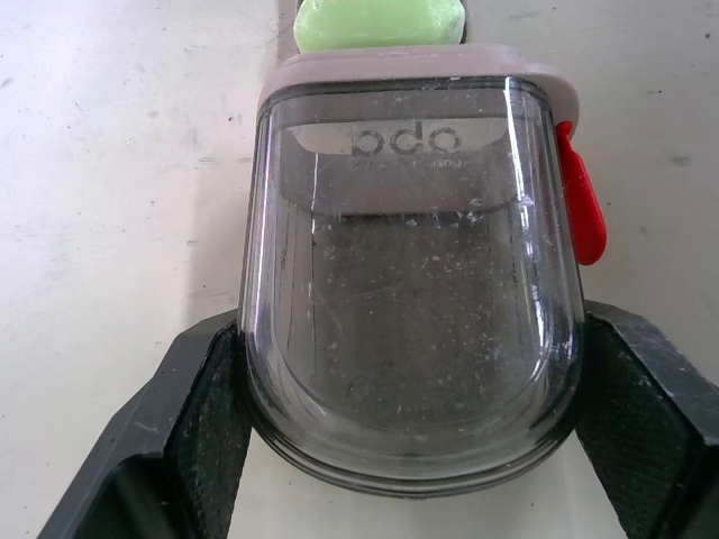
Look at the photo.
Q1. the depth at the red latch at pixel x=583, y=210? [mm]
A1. 98mm

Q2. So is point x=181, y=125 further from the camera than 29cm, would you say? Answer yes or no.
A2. No

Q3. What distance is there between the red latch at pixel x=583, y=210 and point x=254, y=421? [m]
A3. 0.082m

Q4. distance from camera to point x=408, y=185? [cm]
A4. 8.8cm

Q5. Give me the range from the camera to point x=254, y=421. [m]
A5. 0.081m

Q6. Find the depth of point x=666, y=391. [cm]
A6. 6.0cm

